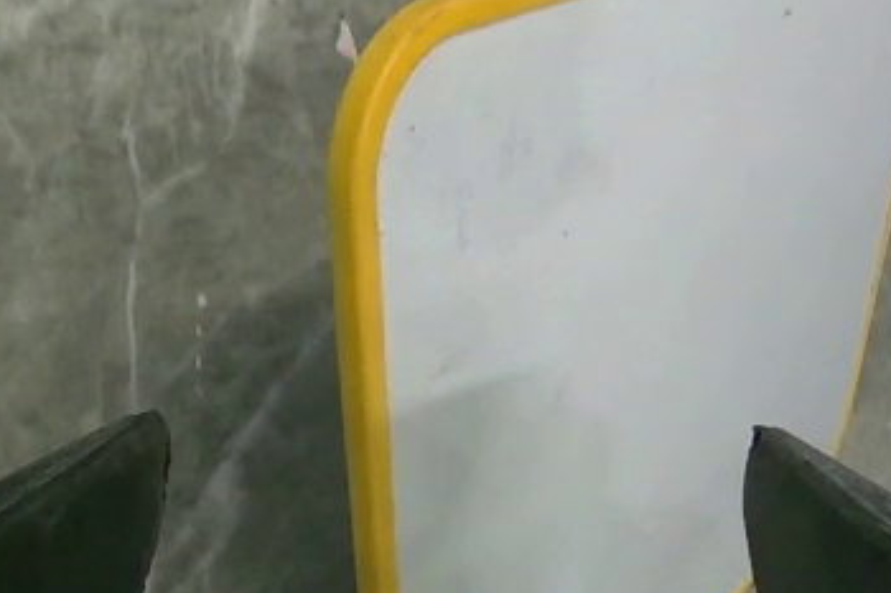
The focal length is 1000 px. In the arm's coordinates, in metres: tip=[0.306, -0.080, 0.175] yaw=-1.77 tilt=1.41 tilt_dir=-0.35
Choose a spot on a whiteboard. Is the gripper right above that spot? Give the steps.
Whiteboard: at (617, 166)
Where the gripper would land: (357, 483)
Error right in the image ≈ 0.044 m
Error up in the image ≈ 0.074 m
Image right, in the arm's axes = (cos(yaw), sin(yaw)) = (cos(-1.77), sin(-1.77)) = (-0.198, -0.980)
Image up, in the arm's axes = (-sin(yaw), cos(yaw)) = (0.980, -0.198)
Move = error right * image right + error up * image up = 0.044 * (-0.198, -0.980) + 0.074 * (0.980, -0.198) = (0.064, -0.058) m
Goal = tip + move = (0.306, -0.080) + (0.064, -0.058) = (0.370, -0.138) m
Length of the move = sqrt(0.064^2 + (-0.058)^2) = 0.086 m
Lined up (within 0.02 m)? 0.086 >= 0.02, so no
